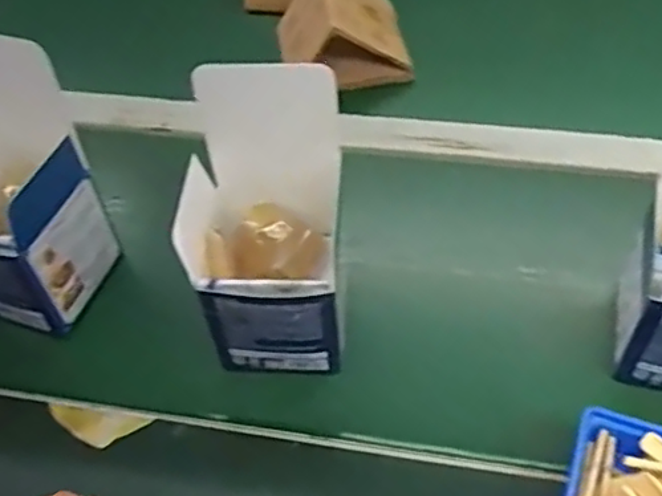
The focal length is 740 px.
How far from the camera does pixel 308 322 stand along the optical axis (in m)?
0.437

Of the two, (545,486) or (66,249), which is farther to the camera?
(66,249)

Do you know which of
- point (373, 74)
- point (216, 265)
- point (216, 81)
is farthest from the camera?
point (373, 74)

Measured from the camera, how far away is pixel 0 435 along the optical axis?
47.9 centimetres

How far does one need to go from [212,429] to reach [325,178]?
0.172m

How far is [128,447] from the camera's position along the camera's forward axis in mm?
463

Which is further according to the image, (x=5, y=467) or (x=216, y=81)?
(x=5, y=467)

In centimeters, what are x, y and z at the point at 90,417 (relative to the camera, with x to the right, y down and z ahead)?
(-15.4, 10.8, 47.7)

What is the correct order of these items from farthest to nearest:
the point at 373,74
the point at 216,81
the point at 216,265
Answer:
the point at 373,74
the point at 216,265
the point at 216,81

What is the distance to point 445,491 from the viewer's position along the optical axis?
0.444 metres

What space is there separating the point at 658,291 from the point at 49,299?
36.8 cm

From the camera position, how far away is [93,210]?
20.06 inches

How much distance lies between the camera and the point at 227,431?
0.463m

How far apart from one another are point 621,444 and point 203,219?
27.4cm

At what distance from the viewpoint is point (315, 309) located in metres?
0.427

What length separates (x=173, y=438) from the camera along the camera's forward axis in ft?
1.515

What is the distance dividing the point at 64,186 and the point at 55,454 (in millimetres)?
171

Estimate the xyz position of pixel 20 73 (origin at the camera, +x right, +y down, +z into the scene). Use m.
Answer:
(-0.189, -0.106, 0.456)

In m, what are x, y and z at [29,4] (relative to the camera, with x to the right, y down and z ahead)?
(-0.369, -0.298, 0.917)

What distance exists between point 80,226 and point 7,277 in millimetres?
59

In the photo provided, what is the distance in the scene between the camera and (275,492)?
1.479 ft

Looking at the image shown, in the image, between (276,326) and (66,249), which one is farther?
(66,249)

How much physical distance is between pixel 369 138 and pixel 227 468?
27.6 centimetres
